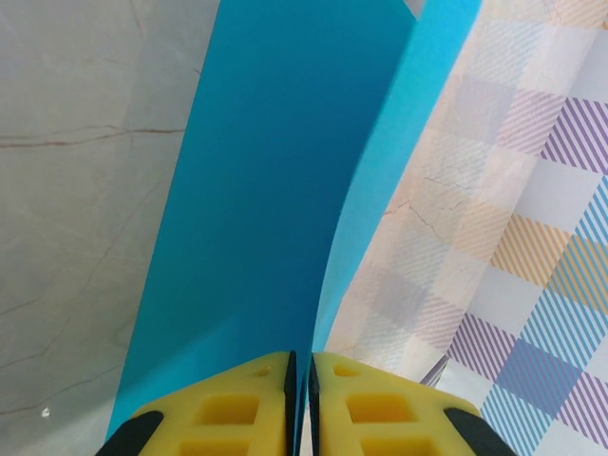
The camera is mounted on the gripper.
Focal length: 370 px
Is the point at (326, 350) further back in the scene than the point at (57, 337)? Return a boolean.

True

How far off is the point at (326, 350) from the point at (180, 115), in centimetres? Leave out the unit.

13.6

How far away does the point at (524, 360) sit from the point where this was shot, in centimetres? Leave out the unit.

56.1

nearer the camera? the point at (143, 354) or the point at (123, 109)

point at (123, 109)

What's the depth to the point at (180, 115), in centimetres? Leave out the unit.

7.0

How far does the point at (251, 172) lie from the point of view of this shot, in centimetres? Leave out the unit.

8.8

